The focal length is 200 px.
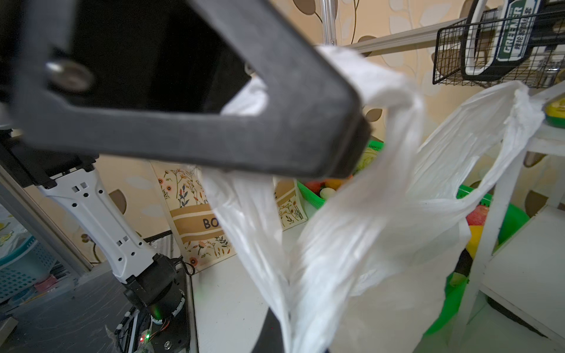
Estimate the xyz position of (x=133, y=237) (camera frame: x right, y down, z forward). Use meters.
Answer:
(-0.288, 0.113, 0.362)

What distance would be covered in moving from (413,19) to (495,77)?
307 mm

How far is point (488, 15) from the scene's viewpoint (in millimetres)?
302

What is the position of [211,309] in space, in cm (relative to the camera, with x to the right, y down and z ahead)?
(-17.7, 29.1, 44.4)

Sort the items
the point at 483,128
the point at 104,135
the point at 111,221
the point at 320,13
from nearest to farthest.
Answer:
the point at 104,135 < the point at 483,128 < the point at 111,221 < the point at 320,13

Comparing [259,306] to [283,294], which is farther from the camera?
[259,306]

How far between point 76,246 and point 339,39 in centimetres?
109.6

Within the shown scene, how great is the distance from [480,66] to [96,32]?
19.04 inches

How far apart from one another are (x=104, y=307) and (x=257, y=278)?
2.244 ft

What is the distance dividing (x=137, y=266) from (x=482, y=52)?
2.254 feet

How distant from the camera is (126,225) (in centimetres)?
35.6

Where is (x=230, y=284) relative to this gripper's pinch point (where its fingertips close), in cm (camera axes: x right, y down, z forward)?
(-14.5, 21.1, 39.3)

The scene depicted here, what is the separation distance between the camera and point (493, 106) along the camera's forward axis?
16.7 cm

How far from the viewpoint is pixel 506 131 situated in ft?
0.556

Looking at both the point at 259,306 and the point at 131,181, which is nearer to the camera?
the point at 259,306

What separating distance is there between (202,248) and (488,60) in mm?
693

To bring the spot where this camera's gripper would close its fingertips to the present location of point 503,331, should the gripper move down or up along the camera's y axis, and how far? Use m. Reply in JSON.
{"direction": "down", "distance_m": 0.190}

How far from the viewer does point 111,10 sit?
4.8 centimetres

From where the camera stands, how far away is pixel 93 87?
0.049 meters

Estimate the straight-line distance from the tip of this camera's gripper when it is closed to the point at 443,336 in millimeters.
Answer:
400

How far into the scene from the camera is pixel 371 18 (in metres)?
0.621

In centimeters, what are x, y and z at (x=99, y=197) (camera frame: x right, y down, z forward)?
(-31.3, 4.0, 32.4)

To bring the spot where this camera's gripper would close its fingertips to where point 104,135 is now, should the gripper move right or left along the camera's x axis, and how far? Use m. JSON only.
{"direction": "left", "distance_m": 0.039}

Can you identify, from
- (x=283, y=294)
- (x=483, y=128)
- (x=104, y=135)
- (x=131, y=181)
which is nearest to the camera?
(x=104, y=135)

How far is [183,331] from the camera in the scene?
40.2cm

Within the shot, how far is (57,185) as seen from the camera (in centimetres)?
28.9

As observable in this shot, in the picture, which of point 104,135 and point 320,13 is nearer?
point 104,135
